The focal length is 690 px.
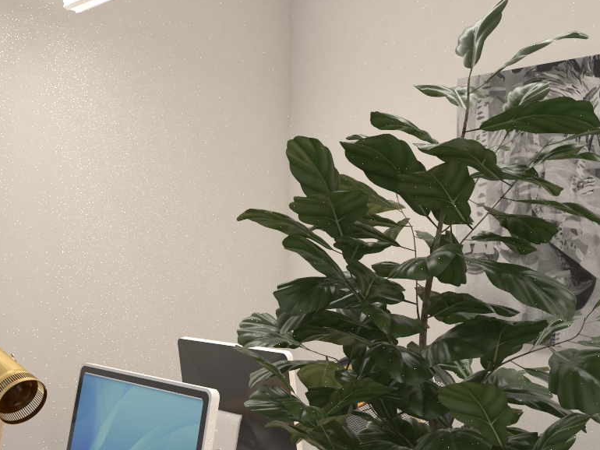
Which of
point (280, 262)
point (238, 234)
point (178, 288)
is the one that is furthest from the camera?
point (280, 262)

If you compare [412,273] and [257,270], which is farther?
[257,270]

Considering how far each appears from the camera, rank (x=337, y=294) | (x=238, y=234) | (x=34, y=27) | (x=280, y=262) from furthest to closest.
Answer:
1. (x=280, y=262)
2. (x=238, y=234)
3. (x=34, y=27)
4. (x=337, y=294)

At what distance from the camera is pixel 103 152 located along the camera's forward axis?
302 centimetres

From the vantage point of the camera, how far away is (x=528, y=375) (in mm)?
2960

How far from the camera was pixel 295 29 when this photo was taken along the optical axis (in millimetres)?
3945

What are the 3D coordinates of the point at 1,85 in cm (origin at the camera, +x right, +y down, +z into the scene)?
(-116, -54, 268)

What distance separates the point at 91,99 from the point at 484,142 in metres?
1.73

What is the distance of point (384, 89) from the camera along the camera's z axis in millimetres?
3521

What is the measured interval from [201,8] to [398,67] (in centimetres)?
103

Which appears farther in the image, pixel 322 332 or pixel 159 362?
pixel 159 362

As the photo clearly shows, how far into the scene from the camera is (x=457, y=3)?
3272mm

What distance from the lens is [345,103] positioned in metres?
3.68

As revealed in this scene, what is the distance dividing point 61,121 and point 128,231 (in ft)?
1.85

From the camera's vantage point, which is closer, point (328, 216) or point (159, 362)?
point (328, 216)

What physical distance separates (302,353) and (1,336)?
166 centimetres

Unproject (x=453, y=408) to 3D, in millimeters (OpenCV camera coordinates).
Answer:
(135, 161, 606)

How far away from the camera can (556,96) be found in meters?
2.89

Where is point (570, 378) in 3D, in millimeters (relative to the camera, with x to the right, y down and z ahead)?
(263, 150, 671)

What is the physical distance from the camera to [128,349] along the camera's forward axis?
310cm

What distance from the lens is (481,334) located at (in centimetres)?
70

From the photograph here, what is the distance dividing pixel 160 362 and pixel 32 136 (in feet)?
3.86

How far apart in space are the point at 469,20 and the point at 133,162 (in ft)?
5.51
